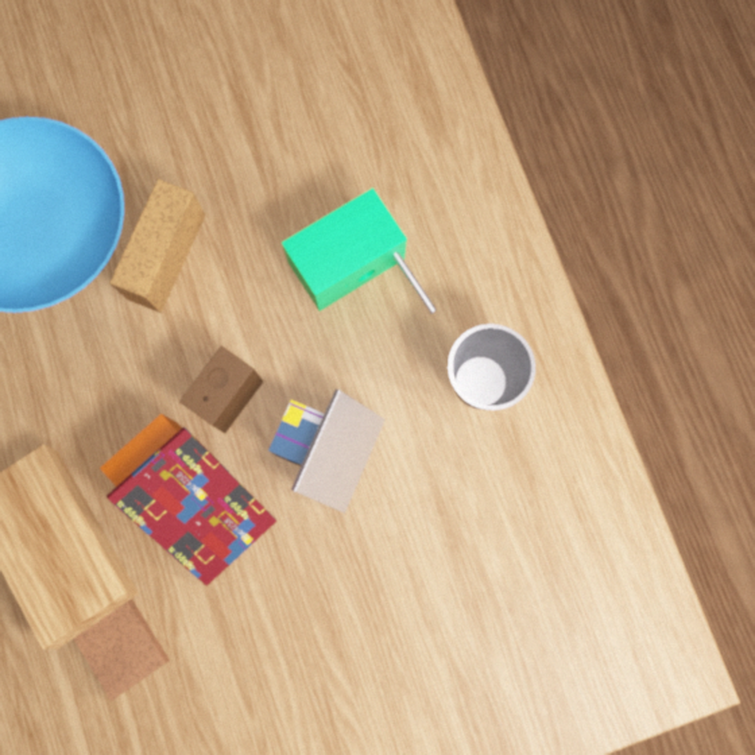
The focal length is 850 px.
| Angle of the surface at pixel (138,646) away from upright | 90 deg |
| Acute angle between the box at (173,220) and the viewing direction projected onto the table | 20 deg |
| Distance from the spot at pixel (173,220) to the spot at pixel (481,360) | 31 centimetres |
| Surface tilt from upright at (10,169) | 58 deg |
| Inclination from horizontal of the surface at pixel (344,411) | 55 deg |
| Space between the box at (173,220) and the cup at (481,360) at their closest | 27 centimetres |
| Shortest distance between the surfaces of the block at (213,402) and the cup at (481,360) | 17 centimetres |
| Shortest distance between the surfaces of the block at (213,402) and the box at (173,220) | 8 centimetres |
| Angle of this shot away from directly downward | 10 deg |
